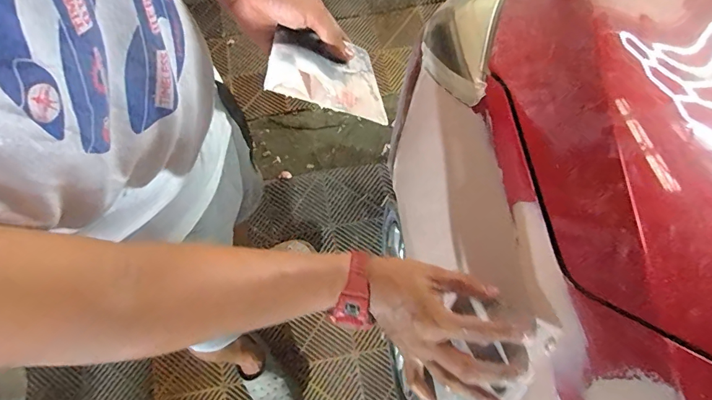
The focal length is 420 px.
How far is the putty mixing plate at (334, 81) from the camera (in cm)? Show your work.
Edges: (263, 80), (388, 119)
Actual size ≈ 14.1 cm
Size in the image = √((388 - 263)² + (119 - 80)²) = 131 px
Depth = focal length × actual size / size in the image = 420 × 14.1 / 131 = 45.2 cm
